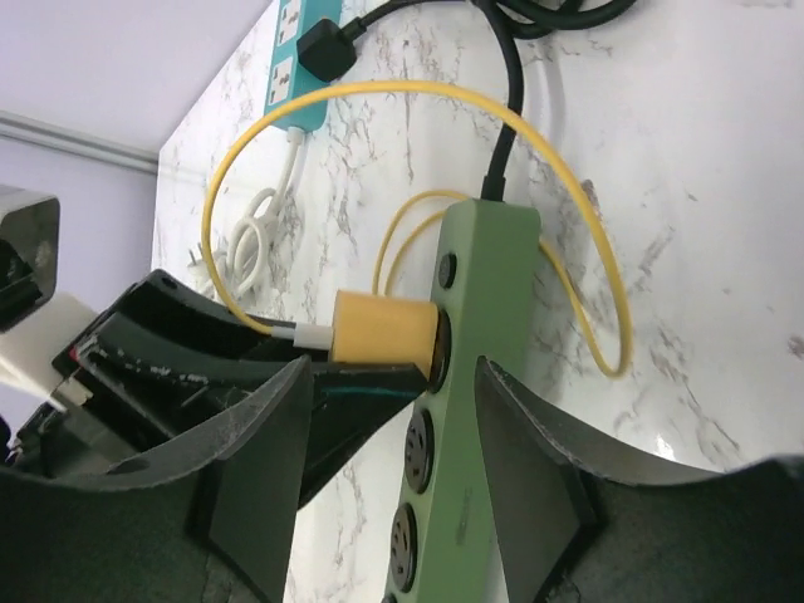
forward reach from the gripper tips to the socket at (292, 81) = 28.9 cm
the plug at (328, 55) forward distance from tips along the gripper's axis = 28.7 cm
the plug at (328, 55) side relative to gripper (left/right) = left
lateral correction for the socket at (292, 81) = left
